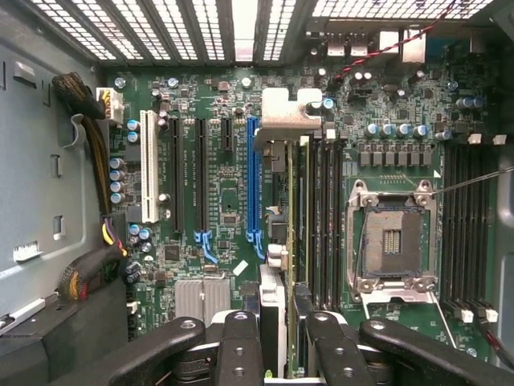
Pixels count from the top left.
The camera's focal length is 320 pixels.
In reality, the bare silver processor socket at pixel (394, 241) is 7.8 centimetres wide.
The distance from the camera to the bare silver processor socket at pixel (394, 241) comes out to 26.3 centimetres.
